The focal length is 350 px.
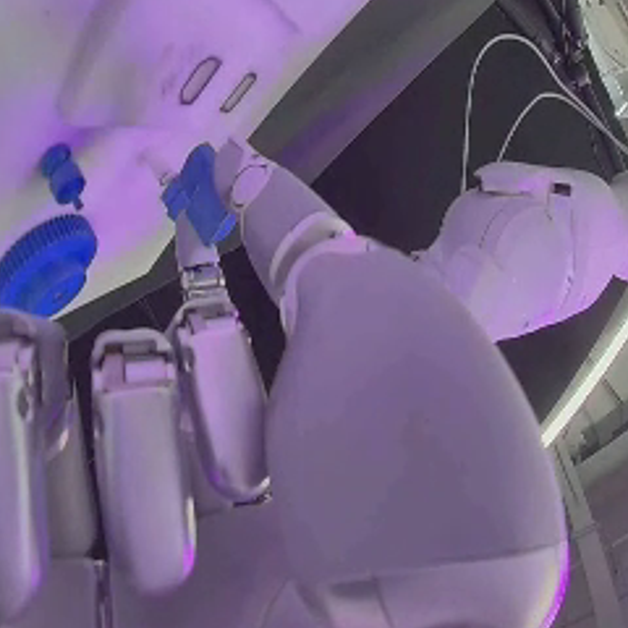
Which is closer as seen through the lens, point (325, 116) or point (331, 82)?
point (331, 82)

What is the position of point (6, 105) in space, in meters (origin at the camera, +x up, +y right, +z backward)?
(0.050, -0.093, -0.074)

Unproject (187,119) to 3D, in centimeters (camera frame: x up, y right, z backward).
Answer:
(7.7, -6.2, -15.5)

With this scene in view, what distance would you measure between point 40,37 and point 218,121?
0.389 ft

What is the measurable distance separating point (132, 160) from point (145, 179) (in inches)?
0.98

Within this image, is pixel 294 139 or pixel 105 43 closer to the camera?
pixel 105 43

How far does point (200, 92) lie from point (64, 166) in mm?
68

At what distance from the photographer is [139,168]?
0.17 m

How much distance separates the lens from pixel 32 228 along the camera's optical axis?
13.0cm

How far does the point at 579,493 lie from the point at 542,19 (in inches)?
100.42

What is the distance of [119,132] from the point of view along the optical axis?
0.13 meters

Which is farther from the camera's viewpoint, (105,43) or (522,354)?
(522,354)

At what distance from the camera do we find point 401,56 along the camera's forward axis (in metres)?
0.37

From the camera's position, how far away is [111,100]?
0.346 feet

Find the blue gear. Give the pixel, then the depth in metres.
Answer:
(37,268), 0.136 metres

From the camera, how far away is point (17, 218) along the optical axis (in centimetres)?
11.5

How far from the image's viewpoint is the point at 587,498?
2180 mm

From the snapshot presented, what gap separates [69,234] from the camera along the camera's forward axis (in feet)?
0.47
